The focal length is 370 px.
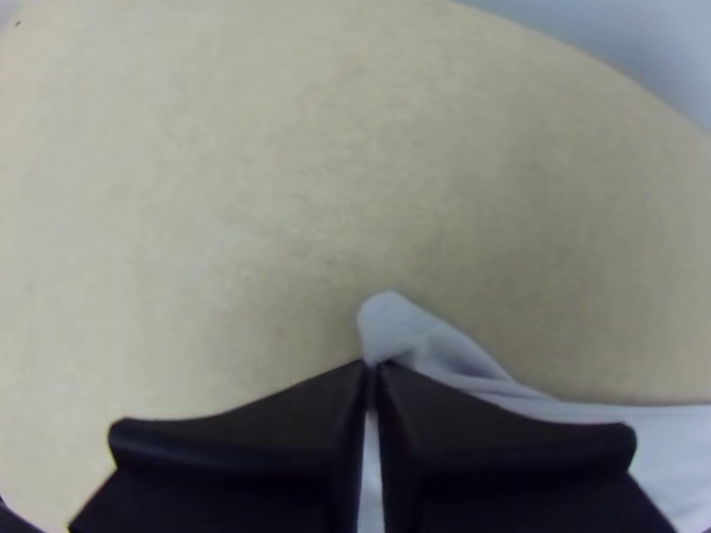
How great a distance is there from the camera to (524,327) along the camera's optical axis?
0.13 metres

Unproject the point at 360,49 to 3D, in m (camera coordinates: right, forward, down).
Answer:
(0.002, 0.144, -0.095)

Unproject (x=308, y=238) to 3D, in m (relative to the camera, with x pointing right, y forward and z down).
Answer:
(-0.016, 0.131, -0.010)

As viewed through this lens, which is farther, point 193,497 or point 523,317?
point 523,317

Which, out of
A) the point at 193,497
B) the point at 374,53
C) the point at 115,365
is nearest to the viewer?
the point at 193,497

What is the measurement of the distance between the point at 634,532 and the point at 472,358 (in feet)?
0.33

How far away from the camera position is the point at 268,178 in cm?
13.4

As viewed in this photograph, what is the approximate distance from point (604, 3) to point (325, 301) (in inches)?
8.47

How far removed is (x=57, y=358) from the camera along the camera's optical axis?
121 mm

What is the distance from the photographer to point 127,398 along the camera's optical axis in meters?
0.12

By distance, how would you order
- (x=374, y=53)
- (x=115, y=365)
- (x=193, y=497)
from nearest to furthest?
(x=193, y=497) < (x=115, y=365) < (x=374, y=53)

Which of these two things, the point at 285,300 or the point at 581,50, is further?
the point at 581,50

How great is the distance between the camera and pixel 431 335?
0.418 feet

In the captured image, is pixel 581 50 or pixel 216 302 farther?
pixel 581 50

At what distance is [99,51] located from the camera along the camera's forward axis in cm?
14.3

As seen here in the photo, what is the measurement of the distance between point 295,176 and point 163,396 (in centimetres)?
9.7

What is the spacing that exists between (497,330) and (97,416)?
164 millimetres

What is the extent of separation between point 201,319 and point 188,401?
0.103 feet

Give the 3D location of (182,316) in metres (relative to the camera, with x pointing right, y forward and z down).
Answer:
(-0.064, 0.126, 0.018)

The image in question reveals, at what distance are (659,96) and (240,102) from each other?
233 millimetres

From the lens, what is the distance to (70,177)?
5.20 inches

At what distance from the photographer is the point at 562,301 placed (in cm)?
13.1

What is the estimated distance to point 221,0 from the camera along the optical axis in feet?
0.48
